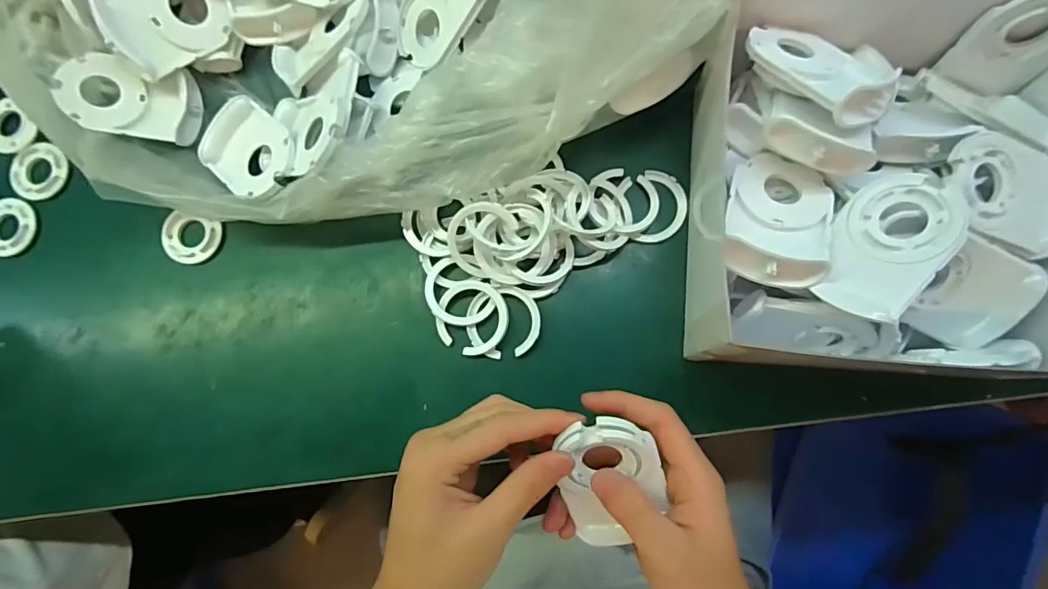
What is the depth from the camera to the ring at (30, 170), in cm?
38.2
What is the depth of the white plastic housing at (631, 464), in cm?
26.7
